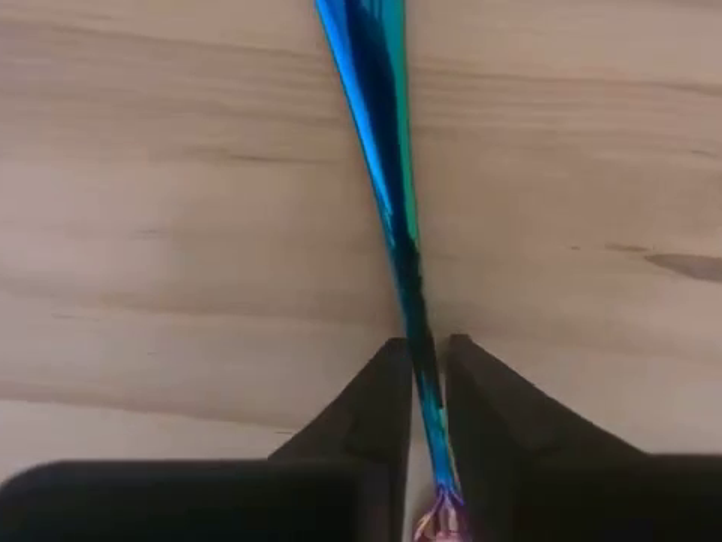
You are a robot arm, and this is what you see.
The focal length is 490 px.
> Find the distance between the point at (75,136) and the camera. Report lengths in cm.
The point at (75,136) has a depth from the camera of 9.4 centimetres.
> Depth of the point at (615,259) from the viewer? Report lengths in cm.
The point at (615,259) has a depth from the camera of 9.8 centimetres.
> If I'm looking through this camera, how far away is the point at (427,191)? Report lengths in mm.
The depth of the point at (427,191) is 95 millimetres.
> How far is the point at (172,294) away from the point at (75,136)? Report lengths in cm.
The distance from the point at (172,294) to the point at (75,136) is 3.5 centimetres.
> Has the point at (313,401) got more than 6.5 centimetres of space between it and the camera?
yes
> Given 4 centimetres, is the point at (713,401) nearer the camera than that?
no
